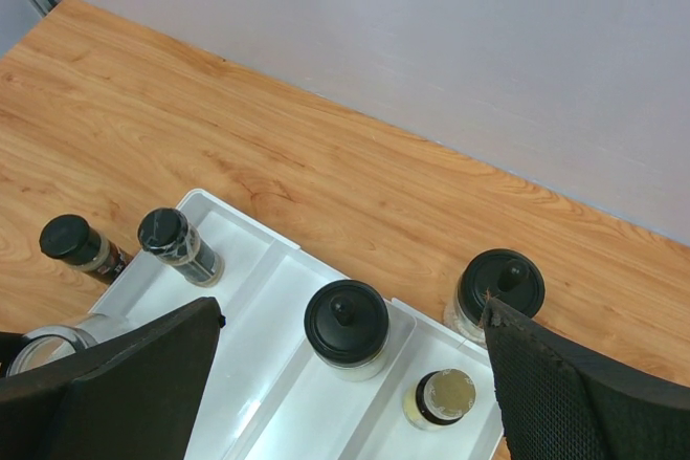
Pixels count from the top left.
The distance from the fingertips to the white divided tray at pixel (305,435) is 30 centimeters.
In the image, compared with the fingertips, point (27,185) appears higher.
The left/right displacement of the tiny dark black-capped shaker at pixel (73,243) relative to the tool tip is 24 centimeters to the left.
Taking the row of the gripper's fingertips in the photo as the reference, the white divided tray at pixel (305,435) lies below it.
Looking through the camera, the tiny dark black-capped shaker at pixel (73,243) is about 37 centimeters away.
